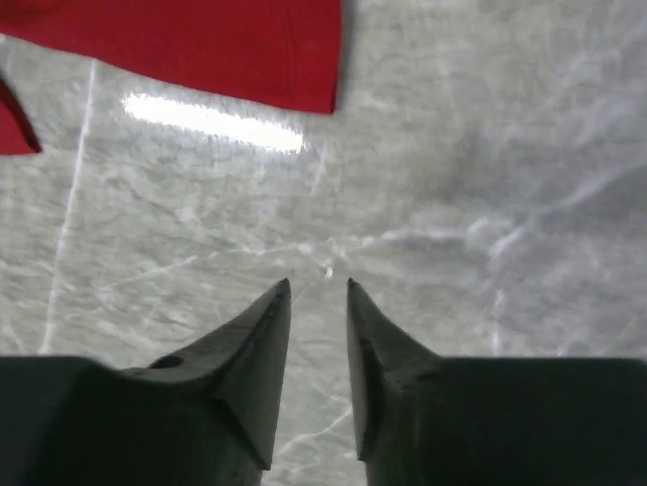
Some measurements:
L/R offset from the gripper to the red fabric located at (264, 51) - left by 0.9 in
fingertip approach offset of the red fabric located at (264, 51) - 3.5 in
